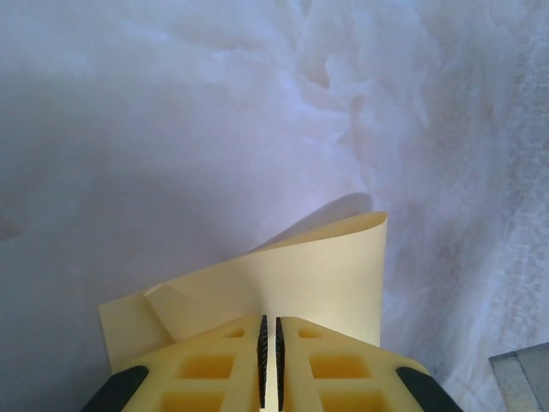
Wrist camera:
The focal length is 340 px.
Distance of point (520, 51) from the lens in millimeters? Estimated at 220 millimeters.
Distance of point (455, 51) from the lens in millimeters? Estimated at 157 millimeters.
Distance of point (494, 75) from the lens in millimeters? Estimated at 195 millimeters.
Distance of point (361, 118) from the lens in millimeters? Estimated at 115 millimeters.
Distance of point (58, 389) from the lens in millimeters? Estimated at 64 millimeters.
Distance of point (267, 197) from the lens in millimeters? Estimated at 92 millimeters.
Quick one: depth of point (123, 92) in millimeters? It's 65 millimeters away.
